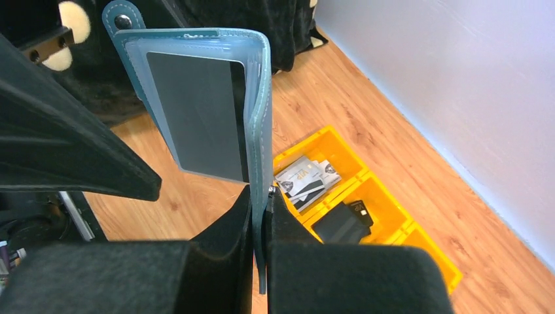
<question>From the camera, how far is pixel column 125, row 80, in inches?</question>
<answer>16.9 in</answer>
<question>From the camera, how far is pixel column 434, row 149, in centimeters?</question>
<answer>70.2 cm</answer>
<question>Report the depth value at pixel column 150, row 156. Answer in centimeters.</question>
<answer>53.5 cm</answer>
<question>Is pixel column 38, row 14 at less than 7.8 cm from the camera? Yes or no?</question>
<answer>no</answer>
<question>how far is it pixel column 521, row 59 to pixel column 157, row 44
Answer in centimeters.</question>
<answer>62.9 cm</answer>
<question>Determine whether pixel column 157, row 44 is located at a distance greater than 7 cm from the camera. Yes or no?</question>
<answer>yes</answer>
